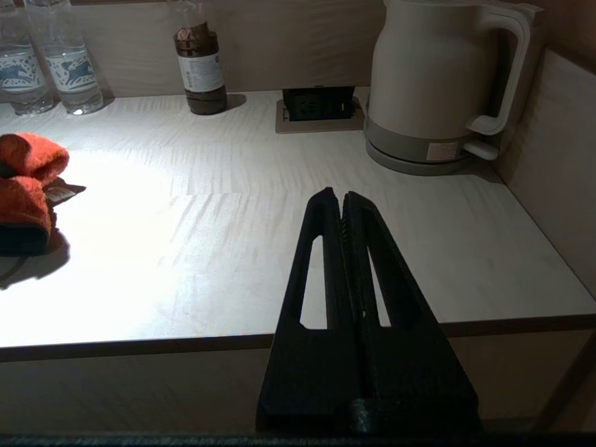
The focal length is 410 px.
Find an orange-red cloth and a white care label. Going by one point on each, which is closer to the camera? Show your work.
Orange-red cloth: at (7, 199), depth ≈ 38.3 cm
White care label: at (202, 78), depth ≈ 61.7 cm
Comparison: 38.3 < 61.7
Closer to the camera: orange-red cloth
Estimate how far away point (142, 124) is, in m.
0.634
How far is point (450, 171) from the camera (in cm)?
49.5
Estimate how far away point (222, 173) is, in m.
0.512
